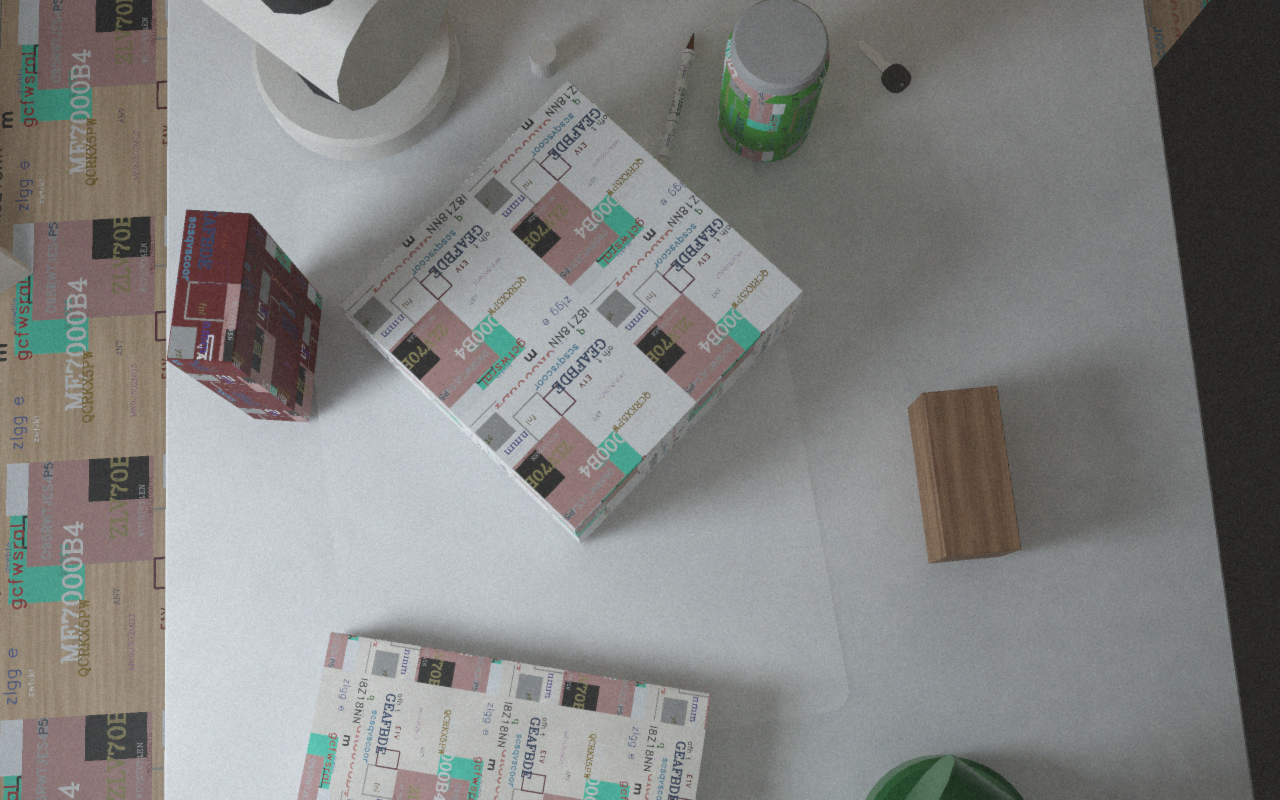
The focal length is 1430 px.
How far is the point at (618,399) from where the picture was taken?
874 mm.
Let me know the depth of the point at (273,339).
857 mm.
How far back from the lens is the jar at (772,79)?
867 mm.
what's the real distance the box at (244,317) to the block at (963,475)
446 mm.
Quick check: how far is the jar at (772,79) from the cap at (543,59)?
192 mm.
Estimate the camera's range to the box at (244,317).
796 mm.
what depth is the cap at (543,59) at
983 mm.
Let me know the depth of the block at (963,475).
896 mm.
